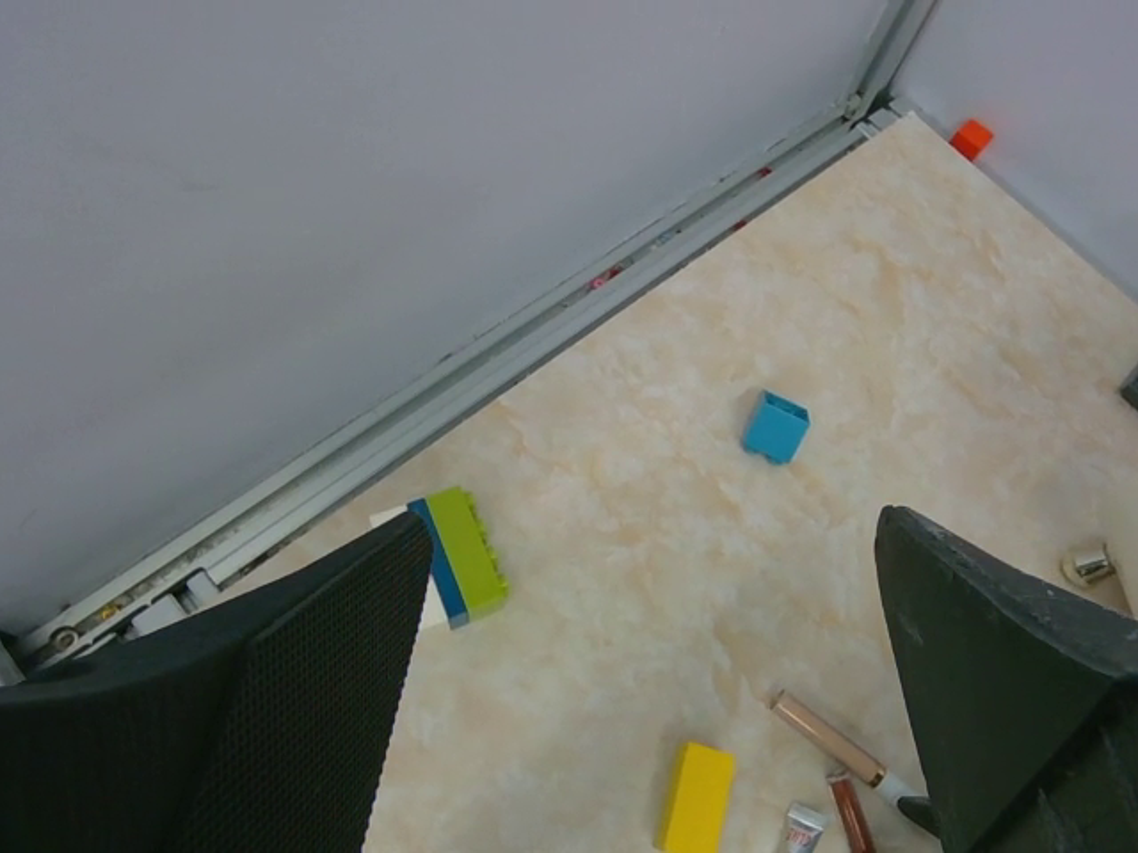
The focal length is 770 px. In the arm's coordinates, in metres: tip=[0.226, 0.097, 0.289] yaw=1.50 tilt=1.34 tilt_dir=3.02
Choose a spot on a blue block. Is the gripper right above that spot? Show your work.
Blue block: at (779, 418)
Spot straight below the gripper: (540, 704)
Offset right in the picture: about 0.128 m
Offset up in the picture: about 0.161 m
Picture right, in the arm's axes = (cos(yaw), sin(yaw)) = (cos(1.50), sin(1.50)) = (0.071, 0.997)
Picture up, in the arm's axes = (-sin(yaw), cos(yaw)) = (-0.997, 0.071)
Move = offset right * picture right + offset up * picture up = 0.128 * (0.071, 0.997) + 0.161 * (-0.997, 0.071) = (-0.151, 0.139) m
Goal = tip + move = (0.226, 0.097) + (-0.151, 0.139) = (0.075, 0.236) m
Distance to move = sqrt((-0.151)^2 + 0.139^2) = 0.205 m
Lined up (within 0.02 m)? 0.205 >= 0.02, so no
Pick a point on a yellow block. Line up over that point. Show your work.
Yellow block: at (705, 807)
Spot straight below the gripper: (540, 704)
Offset right in the picture: about 0.080 m
Offset up in the picture: about -0.047 m
Picture right, in the arm's axes = (cos(yaw), sin(yaw)) = (cos(1.50), sin(1.50)) = (0.071, 0.997)
Picture up, in the arm's axes = (-sin(yaw), cos(yaw)) = (-0.997, 0.071)
Move = offset right * picture right + offset up * picture up = 0.080 * (0.071, 0.997) + (-0.047) * (-0.997, 0.071) = (0.053, 0.076) m
Goal = tip + move = (0.226, 0.097) + (0.053, 0.076) = (0.279, 0.173) m
Distance to move = sqrt(0.053^2 + 0.076^2) = 0.093 m
Lined up before the move (within 0.02 m)? 0.093 >= 0.02, so no
